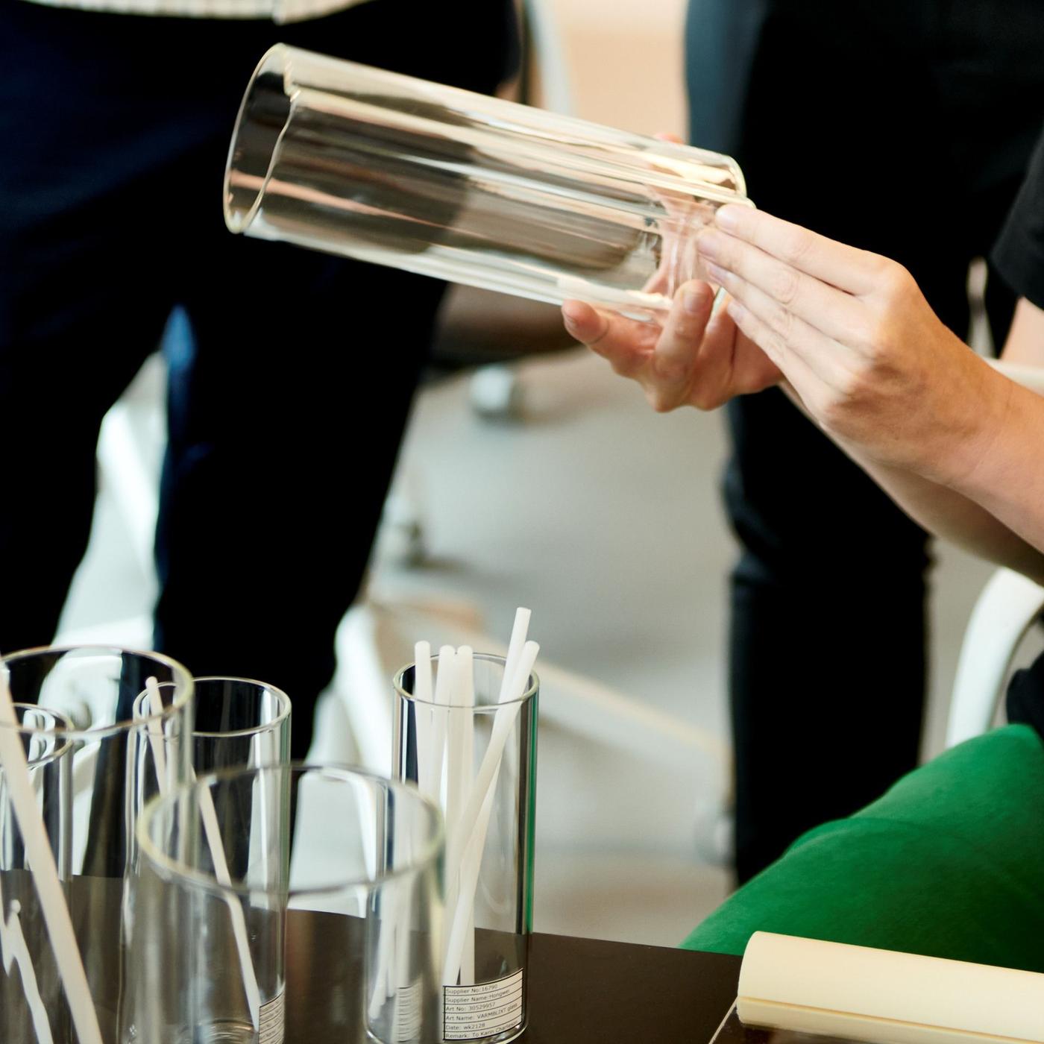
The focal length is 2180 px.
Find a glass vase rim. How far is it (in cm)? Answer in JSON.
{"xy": [287, 892], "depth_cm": 74.7}
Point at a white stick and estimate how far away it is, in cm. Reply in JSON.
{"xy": [483, 811], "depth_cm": 89.6}
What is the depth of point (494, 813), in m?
0.904
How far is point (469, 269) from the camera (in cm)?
128.9
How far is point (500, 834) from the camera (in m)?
0.909
